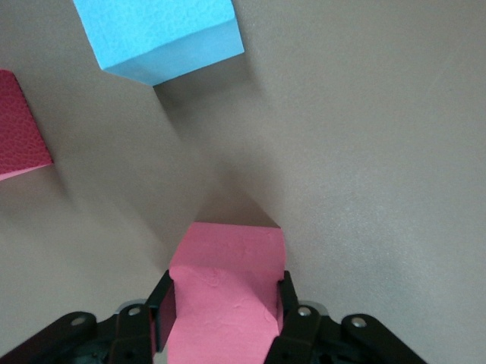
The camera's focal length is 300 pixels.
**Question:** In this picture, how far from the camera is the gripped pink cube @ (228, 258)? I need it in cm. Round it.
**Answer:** 14cm

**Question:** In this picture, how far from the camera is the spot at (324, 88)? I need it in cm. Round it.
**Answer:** 17cm

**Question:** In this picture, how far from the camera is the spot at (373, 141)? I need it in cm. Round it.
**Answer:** 18cm

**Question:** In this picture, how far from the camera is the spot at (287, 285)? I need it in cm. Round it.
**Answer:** 14cm

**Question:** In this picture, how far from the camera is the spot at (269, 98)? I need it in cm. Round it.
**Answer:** 18cm

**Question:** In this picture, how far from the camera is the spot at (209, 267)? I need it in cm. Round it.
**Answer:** 14cm

